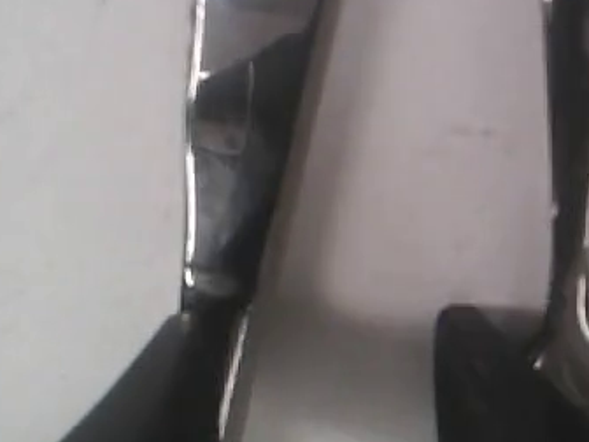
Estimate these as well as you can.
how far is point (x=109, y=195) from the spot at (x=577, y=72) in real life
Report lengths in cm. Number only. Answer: 6.3
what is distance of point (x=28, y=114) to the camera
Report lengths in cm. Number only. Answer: 11.6
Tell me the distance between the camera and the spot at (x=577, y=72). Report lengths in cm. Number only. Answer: 10.4
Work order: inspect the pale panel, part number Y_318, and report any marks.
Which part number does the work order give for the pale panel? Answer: The part number given for the pale panel is Y_318.
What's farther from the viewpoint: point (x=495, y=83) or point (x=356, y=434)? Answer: point (x=356, y=434)
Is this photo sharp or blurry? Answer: Blurry
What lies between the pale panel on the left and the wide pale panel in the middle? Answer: A dark, shiny strip
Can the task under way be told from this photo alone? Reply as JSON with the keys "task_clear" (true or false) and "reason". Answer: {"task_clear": false, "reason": "the view is a blurry close-up with no clearly recognisable object being handled"}
